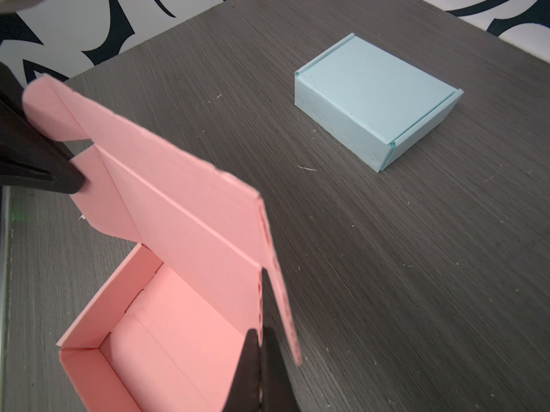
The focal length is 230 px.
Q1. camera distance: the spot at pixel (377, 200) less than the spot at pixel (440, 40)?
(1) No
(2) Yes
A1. 2

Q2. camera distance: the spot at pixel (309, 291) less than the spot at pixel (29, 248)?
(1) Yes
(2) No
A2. 1

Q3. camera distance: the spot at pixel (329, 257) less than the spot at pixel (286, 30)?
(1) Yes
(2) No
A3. 1

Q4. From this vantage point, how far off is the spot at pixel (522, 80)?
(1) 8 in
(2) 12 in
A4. 2

